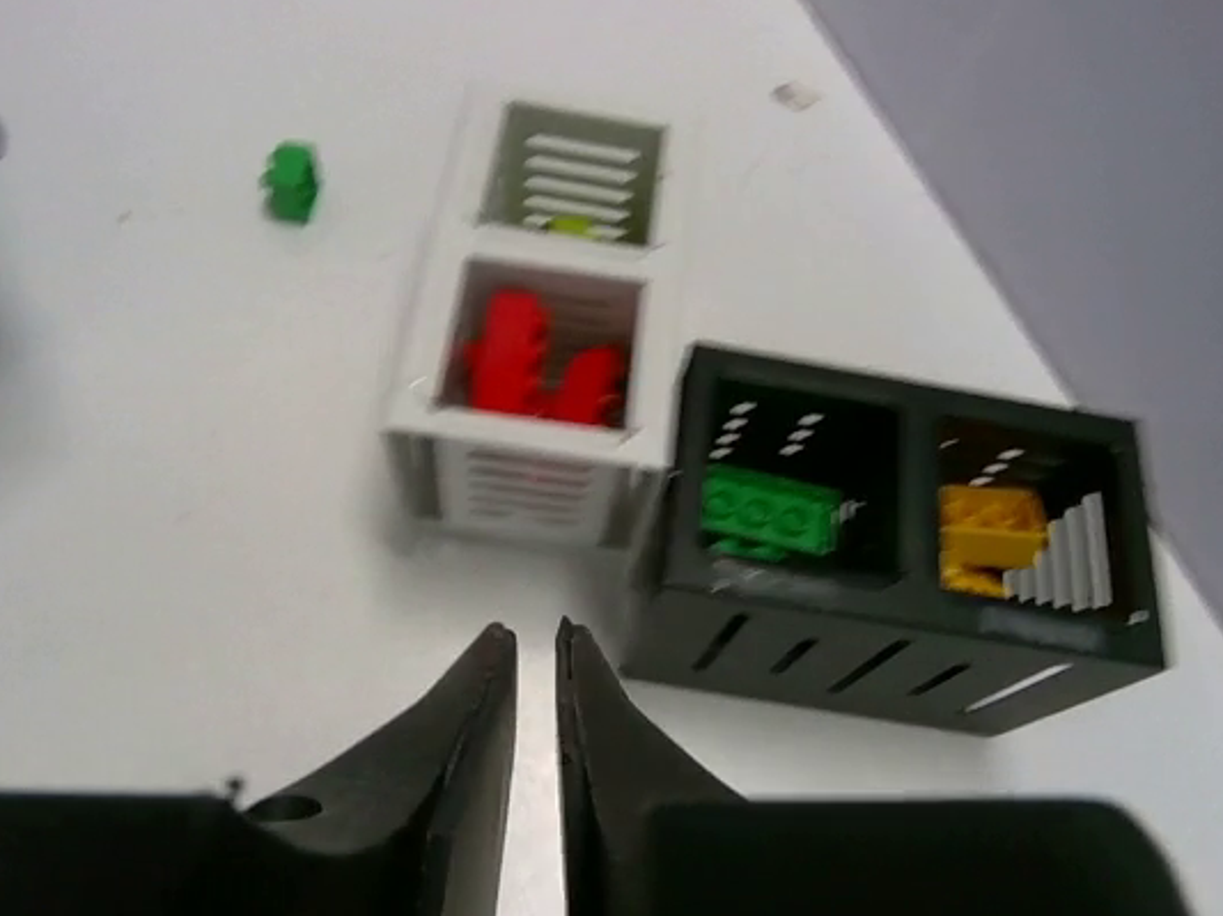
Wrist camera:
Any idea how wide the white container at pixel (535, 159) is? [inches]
around 4.2 inches
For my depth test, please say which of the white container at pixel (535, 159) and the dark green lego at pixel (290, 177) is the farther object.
the dark green lego
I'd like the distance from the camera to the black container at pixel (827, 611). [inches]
around 12.7 inches
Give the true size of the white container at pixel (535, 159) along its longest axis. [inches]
around 7.9 inches
